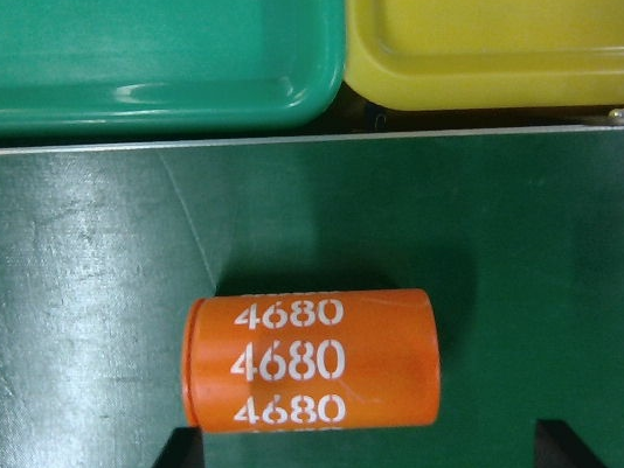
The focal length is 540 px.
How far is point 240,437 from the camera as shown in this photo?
0.22 meters

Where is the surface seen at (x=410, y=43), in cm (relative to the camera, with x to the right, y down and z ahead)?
(4.5, -8.6, 24.6)

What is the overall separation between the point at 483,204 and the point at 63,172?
151mm

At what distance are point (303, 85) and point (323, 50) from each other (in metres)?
0.02

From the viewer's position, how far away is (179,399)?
215 millimetres

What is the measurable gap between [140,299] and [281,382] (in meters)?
0.07

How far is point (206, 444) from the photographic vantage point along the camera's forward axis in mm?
219

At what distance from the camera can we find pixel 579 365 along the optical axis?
212mm

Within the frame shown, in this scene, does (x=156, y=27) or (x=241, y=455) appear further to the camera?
(x=156, y=27)

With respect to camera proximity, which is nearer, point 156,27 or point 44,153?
point 44,153

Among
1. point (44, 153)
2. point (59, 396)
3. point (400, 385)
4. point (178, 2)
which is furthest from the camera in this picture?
point (178, 2)

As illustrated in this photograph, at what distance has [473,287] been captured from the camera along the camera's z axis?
20.4 cm

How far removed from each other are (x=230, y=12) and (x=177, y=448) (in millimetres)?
184

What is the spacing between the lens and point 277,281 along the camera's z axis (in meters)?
0.20

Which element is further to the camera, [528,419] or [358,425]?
[528,419]

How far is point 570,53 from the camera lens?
9.69 inches

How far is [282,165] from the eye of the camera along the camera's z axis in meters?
0.19

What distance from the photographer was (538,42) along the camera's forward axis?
0.25 m

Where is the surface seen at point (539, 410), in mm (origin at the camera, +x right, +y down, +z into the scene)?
(92, 71, 217)

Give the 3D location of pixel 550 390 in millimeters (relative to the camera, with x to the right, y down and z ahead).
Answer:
(96, 63, 215)

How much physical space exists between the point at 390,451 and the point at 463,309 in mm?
67

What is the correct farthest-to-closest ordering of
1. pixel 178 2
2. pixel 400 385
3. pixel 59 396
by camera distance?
pixel 178 2 → pixel 59 396 → pixel 400 385

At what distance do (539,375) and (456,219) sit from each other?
0.07 meters
